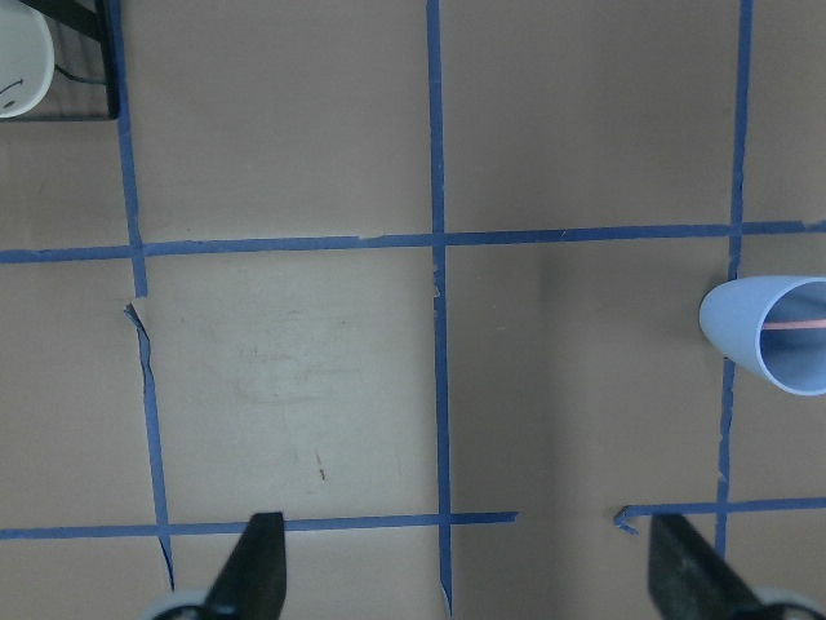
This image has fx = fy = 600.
I'd like the distance from the camera to the cup at pixel (772,335). Tell me briefly.
Answer:
18.7 inches, roughly.
What left/right and up/down correction puts the cup at pixel (772,335) dead ahead of the jaws? Tell me briefly.
Answer:
Move the gripper 10.6 inches right and 0.1 inches up.
